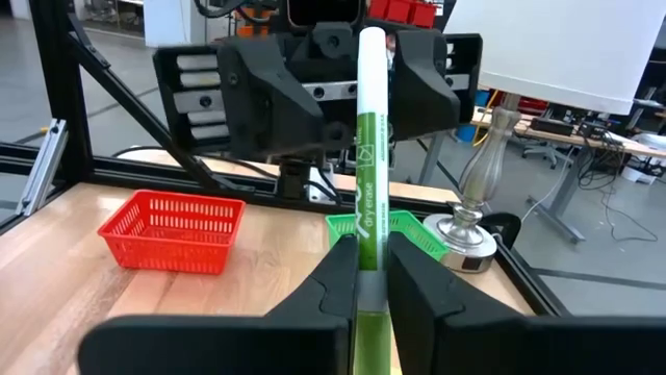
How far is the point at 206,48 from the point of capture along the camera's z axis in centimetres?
17.5

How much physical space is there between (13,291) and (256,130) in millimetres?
382

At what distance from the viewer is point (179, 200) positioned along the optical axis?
1.583ft

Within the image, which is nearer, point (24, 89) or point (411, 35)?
point (411, 35)

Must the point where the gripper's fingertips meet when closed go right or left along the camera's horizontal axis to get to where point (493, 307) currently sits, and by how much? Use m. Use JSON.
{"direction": "right", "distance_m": 0.018}

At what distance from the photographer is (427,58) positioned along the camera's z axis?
0.552 feet

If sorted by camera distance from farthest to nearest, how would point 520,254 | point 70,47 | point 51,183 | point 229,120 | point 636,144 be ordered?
1. point 636,144
2. point 520,254
3. point 51,183
4. point 70,47
5. point 229,120

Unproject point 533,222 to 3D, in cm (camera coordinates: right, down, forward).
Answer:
(162.2, 26.7, 272.2)

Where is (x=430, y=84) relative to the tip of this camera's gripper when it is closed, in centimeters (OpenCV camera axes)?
(3.1, -6.3, 3.5)

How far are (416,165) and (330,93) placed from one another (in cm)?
311.1

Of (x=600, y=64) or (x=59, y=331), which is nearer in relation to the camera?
(x=59, y=331)

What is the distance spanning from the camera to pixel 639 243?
8.835ft

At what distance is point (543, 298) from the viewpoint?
1.561 ft

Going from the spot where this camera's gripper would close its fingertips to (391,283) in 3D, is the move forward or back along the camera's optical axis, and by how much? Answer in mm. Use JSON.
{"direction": "back", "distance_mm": 20}

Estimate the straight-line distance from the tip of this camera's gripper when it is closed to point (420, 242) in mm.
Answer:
416

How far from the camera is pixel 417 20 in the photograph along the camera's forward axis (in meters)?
1.929

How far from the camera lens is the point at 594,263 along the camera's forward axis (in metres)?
2.316

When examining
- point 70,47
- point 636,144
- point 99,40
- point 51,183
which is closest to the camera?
point 70,47

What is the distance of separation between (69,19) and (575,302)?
7.904 feet

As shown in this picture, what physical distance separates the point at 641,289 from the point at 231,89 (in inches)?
113.71

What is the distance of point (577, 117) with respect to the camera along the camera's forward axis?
2.475 metres

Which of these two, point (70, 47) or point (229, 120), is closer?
point (229, 120)

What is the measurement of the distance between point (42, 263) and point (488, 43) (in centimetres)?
58.8

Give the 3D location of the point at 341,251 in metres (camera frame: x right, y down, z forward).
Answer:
(0.002, 0.017, 0.090)

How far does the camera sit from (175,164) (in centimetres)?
64.8

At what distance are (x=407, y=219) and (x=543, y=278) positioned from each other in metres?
1.971

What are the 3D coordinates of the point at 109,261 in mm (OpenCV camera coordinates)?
(-282, 91, 417)
